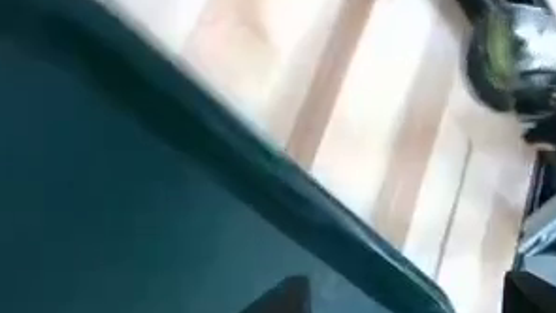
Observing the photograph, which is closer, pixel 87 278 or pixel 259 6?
pixel 87 278

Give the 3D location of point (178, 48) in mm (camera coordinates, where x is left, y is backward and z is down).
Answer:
(39, -253, -43)

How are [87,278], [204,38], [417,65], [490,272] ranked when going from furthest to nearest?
[490,272], [417,65], [204,38], [87,278]

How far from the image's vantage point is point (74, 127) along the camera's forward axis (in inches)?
8.64

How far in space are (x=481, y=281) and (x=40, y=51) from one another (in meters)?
0.33

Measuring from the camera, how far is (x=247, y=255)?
0.27 metres

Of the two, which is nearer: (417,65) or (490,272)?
(417,65)

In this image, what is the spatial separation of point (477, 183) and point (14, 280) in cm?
31.1

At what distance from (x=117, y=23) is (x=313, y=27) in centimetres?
12.3

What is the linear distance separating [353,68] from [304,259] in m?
0.11

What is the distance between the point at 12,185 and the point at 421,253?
0.791ft

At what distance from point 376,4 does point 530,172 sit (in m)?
0.23

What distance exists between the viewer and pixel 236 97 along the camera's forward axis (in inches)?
10.72

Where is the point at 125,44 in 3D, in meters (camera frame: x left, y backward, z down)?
(0.050, -0.213, -0.037)

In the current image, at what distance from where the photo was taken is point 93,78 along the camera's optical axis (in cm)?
22.1

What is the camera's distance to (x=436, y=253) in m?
0.38

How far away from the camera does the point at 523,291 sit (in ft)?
0.30

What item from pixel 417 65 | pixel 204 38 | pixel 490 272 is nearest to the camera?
pixel 204 38

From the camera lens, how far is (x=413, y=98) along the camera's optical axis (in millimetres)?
367

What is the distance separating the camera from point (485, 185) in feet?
1.40

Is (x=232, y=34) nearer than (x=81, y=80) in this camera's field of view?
No

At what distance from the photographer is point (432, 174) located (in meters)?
0.38

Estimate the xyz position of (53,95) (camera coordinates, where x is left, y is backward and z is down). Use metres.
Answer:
(0.074, -0.215, -0.020)
